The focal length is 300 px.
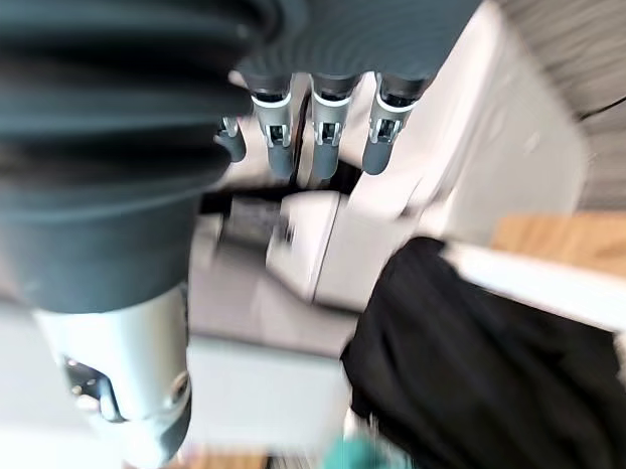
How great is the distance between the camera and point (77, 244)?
0.198ft

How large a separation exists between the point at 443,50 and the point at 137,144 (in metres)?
0.070

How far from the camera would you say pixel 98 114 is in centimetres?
4.8

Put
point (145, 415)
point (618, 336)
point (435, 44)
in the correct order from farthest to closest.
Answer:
point (618, 336) → point (145, 415) → point (435, 44)

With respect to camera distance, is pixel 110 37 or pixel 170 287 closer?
pixel 110 37

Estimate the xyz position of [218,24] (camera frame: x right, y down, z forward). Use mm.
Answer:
(-15, -34, 50)

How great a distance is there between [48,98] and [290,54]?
4.6cm

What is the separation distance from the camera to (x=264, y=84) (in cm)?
11.6

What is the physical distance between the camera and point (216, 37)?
0.052 m

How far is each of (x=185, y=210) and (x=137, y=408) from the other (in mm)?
75

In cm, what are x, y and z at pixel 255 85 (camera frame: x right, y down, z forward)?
(-2.2, -5.6, 11.5)

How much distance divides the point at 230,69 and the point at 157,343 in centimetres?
7.4

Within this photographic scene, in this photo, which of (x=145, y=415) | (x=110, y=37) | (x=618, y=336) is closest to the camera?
(x=110, y=37)

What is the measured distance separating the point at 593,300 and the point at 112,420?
0.318 metres

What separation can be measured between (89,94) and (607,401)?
1.085 feet

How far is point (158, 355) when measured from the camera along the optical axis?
87 mm

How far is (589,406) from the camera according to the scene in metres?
0.220

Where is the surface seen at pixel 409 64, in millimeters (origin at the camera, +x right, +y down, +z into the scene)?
(23, -41, 75)

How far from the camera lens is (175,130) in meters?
0.061

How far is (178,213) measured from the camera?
0.071m

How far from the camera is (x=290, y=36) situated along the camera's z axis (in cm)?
6.2

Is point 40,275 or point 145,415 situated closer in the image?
point 40,275

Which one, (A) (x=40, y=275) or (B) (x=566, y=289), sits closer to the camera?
(A) (x=40, y=275)
